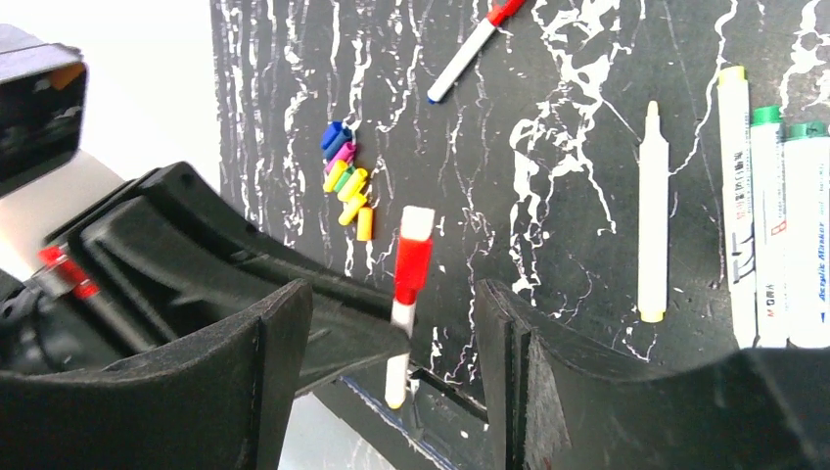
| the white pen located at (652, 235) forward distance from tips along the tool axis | 0.056 m |
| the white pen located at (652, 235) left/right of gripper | right |
